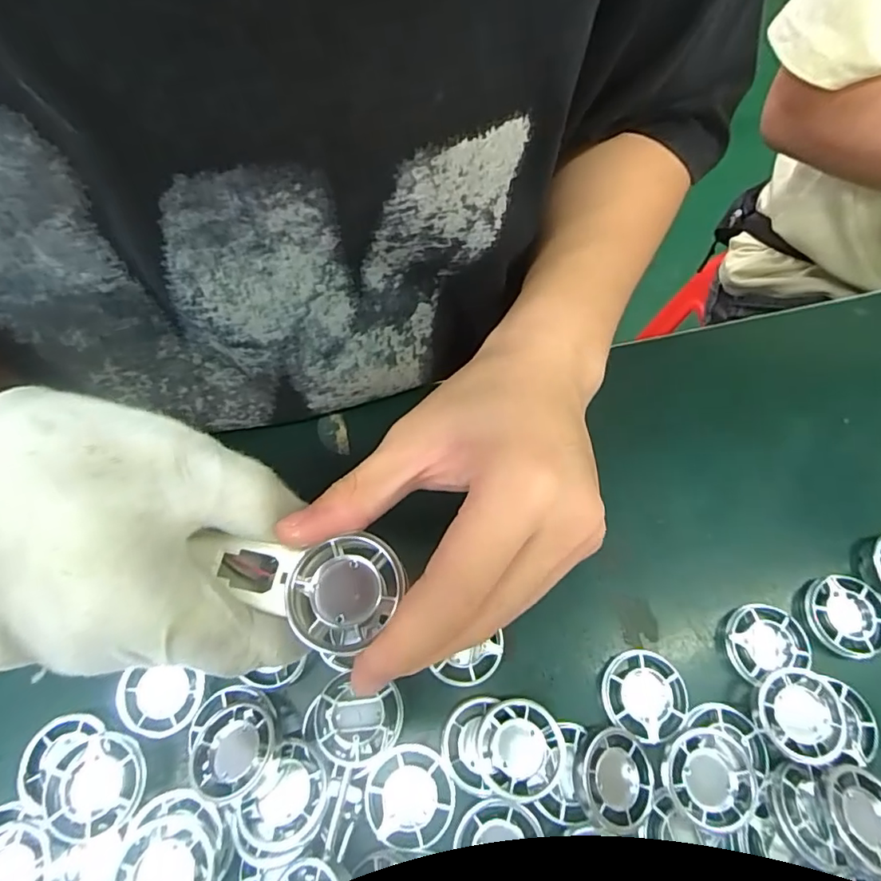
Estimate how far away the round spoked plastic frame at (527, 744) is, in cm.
23.9
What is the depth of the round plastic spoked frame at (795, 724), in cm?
24.8
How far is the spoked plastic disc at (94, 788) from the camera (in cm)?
22.6
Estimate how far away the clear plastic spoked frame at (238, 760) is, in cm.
22.9
